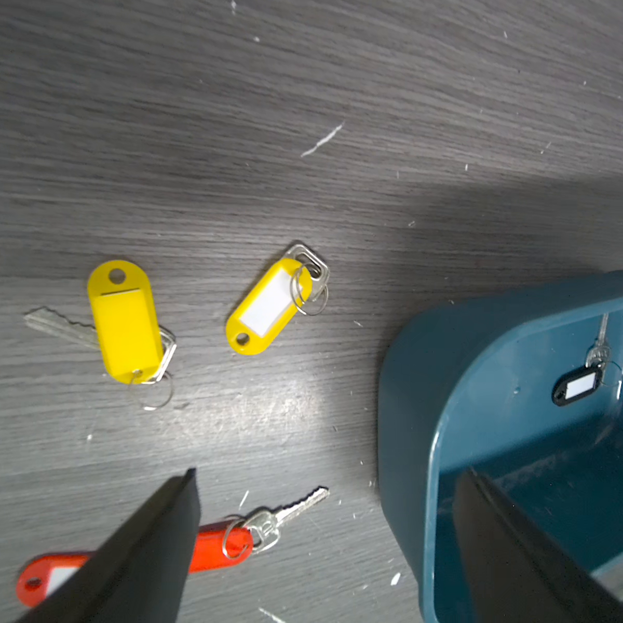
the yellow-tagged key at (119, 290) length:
4.9 centimetres.
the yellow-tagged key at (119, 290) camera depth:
13.9 centimetres.
